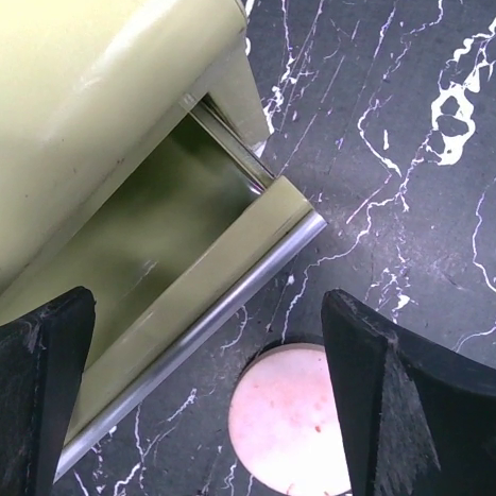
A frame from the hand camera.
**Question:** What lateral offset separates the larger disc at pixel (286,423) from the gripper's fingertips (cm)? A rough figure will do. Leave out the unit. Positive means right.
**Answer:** 4

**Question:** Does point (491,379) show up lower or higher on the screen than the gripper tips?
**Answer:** lower

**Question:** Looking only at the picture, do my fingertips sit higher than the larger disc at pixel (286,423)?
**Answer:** yes

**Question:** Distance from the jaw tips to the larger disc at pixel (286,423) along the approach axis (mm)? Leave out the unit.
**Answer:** 7

